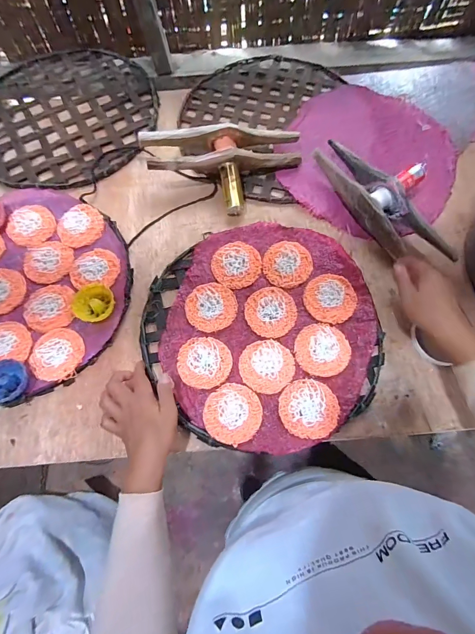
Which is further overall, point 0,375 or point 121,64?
point 121,64

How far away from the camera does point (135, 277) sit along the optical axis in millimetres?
556

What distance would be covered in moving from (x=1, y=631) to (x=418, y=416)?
1.12 meters

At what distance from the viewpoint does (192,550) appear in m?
1.13

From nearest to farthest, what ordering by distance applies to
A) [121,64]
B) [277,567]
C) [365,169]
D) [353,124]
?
[277,567] → [365,169] → [353,124] → [121,64]

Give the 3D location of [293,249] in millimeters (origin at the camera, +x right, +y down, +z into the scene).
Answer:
(92, -110, 549)

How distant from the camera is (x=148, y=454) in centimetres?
38.3

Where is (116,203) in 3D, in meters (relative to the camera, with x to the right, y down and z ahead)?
(-0.221, -0.208, 0.613)

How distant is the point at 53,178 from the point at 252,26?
23.25 inches

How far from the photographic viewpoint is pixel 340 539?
0.896ft

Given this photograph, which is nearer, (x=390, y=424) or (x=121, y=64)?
(x=390, y=424)

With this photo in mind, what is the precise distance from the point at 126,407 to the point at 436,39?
3.539 feet

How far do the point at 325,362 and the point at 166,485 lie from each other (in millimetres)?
975

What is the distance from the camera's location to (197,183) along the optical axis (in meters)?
0.63

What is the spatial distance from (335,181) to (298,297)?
0.22m

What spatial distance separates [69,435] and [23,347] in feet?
0.51

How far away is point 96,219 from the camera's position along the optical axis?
1.903ft

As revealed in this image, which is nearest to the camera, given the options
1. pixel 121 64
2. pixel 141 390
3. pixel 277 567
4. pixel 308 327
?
pixel 277 567

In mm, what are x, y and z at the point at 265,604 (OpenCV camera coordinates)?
(22, 224, 255)

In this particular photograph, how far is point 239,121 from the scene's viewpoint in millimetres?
690

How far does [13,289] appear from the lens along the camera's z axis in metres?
0.54

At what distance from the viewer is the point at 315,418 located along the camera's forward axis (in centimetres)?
45.1

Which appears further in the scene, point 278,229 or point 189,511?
point 189,511
